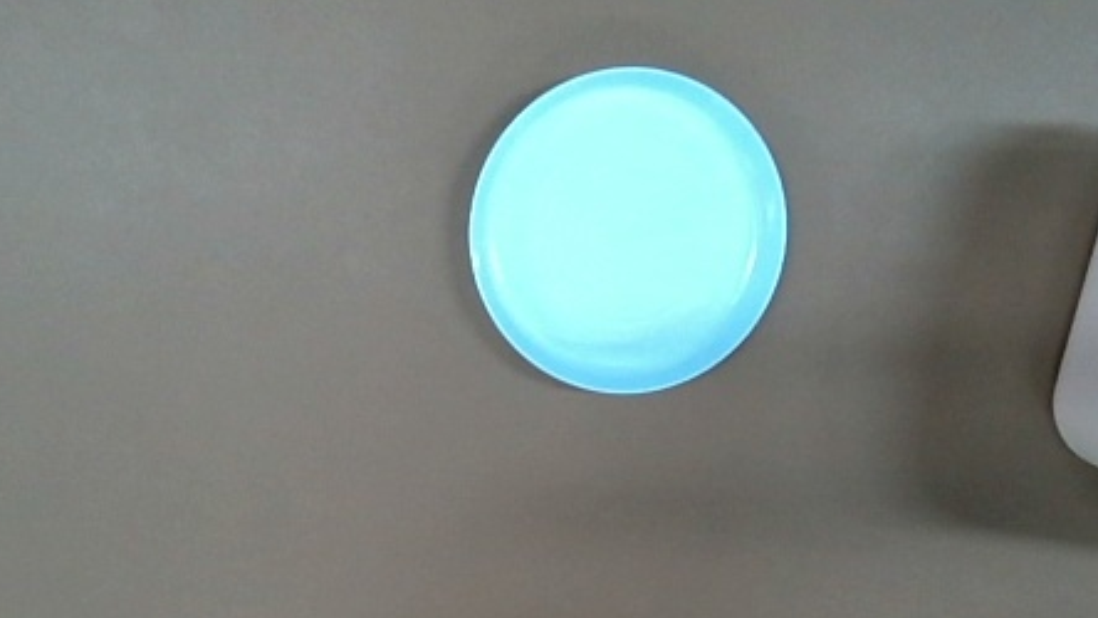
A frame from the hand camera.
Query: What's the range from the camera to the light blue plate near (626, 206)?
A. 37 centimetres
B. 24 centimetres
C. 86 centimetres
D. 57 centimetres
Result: D.
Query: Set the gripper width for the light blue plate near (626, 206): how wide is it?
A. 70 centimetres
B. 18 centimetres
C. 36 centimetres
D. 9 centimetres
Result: B.
